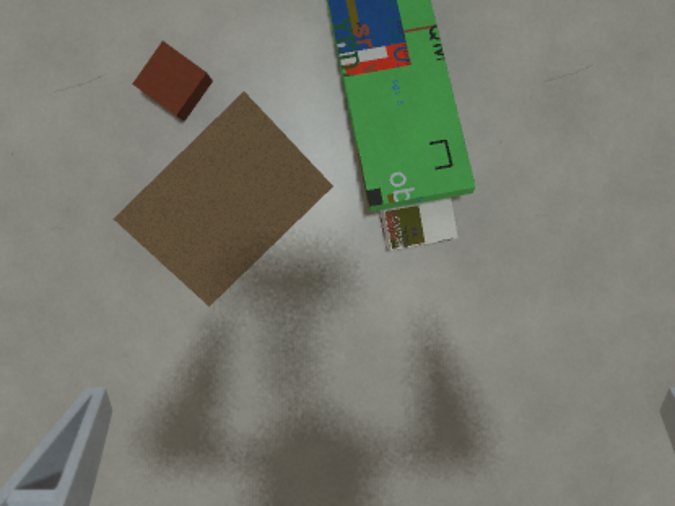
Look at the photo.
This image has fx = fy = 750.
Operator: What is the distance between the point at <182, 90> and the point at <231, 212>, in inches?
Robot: 3.3 in
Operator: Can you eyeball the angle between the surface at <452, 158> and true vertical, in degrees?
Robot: 73°
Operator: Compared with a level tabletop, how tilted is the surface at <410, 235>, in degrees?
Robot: 0°
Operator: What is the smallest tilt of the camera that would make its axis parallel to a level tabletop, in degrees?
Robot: 86°
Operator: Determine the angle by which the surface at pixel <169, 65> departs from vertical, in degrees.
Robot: 90°
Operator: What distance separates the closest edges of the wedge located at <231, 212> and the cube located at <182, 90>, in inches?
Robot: 0.6 in
